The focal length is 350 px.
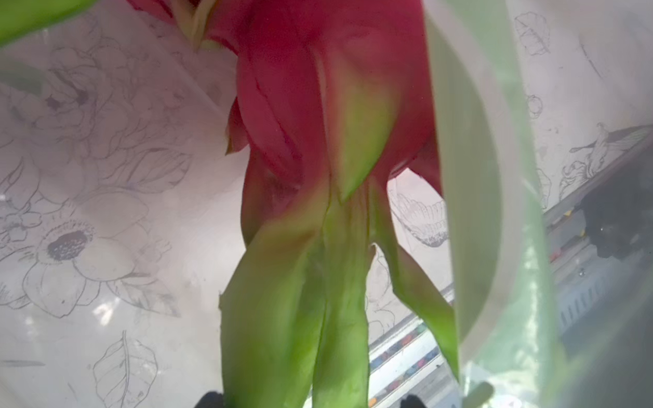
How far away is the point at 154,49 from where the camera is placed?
0.219 m

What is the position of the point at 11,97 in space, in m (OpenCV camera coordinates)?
(-0.180, -0.057, 0.195)

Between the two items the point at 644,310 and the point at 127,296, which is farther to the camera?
the point at 644,310

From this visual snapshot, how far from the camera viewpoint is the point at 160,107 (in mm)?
223

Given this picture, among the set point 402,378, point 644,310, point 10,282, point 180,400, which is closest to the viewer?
point 10,282

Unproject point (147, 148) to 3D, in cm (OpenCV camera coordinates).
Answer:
(-11.6, -3.3, 22.3)

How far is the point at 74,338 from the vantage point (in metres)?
0.218

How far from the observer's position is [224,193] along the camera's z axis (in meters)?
0.243

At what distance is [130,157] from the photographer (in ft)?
0.720

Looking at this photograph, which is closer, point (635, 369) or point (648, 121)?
point (648, 121)

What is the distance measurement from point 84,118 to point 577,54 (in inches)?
16.69

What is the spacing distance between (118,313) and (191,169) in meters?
0.103

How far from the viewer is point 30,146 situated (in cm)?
20.0

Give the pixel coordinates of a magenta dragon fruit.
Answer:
[318,73]

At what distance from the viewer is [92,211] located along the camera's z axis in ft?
0.705

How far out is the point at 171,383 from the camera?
24.3 centimetres

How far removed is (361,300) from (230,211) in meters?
0.168

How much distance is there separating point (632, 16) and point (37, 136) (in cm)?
52.9
